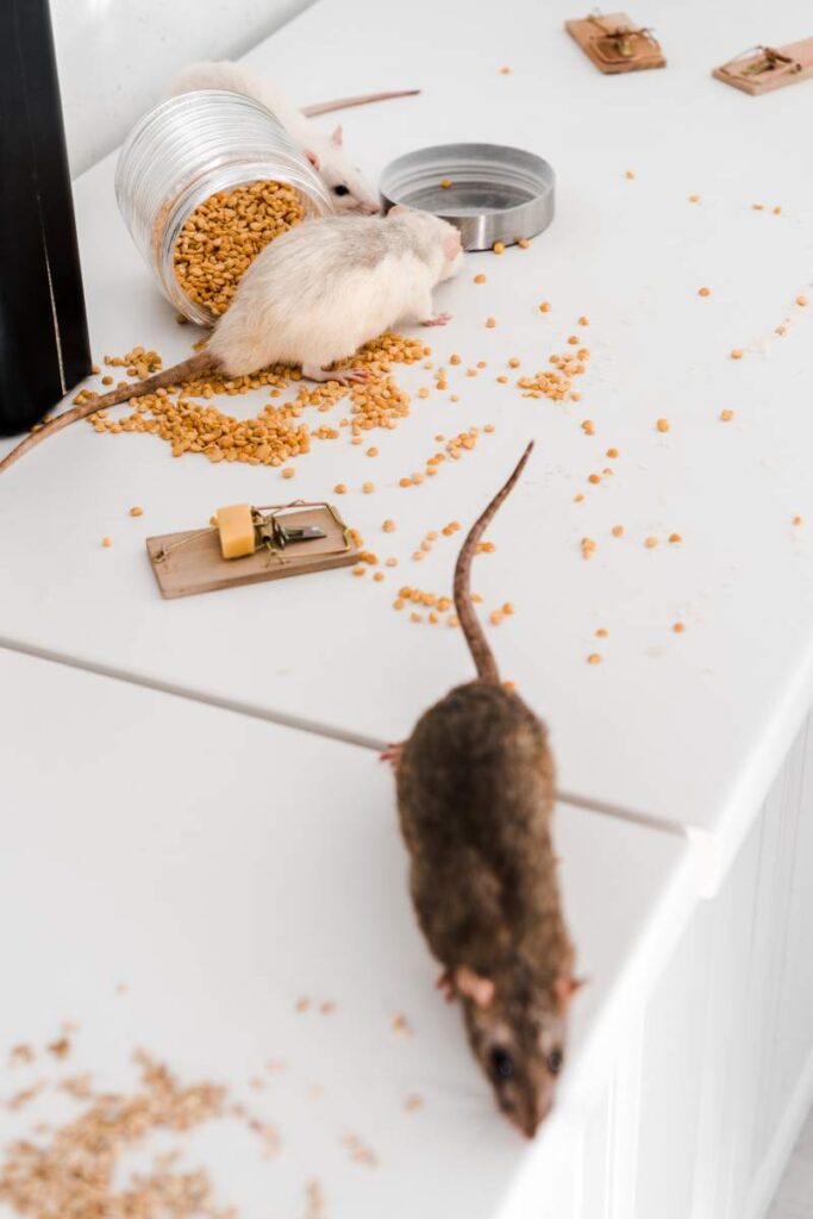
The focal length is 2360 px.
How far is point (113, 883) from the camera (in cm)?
100.1
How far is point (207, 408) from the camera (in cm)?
126.4
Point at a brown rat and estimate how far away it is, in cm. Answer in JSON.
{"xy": [493, 867], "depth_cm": 93.1}
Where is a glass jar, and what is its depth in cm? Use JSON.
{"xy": [199, 172], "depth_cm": 128.9}
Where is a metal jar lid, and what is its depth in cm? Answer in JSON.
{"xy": [475, 191], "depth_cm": 147.7}
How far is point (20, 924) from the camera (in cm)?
98.8
